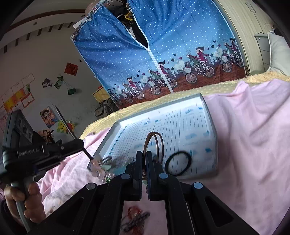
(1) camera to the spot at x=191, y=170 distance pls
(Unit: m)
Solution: approx. 0.17 m
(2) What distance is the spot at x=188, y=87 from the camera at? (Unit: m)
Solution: approx. 0.89 m
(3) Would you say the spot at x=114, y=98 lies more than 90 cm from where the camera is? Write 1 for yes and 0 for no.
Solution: 1
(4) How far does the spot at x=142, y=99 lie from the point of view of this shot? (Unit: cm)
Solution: approx. 118 cm
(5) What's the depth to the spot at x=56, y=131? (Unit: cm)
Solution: approx. 165 cm
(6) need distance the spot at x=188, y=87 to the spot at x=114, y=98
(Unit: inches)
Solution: approx. 35 in
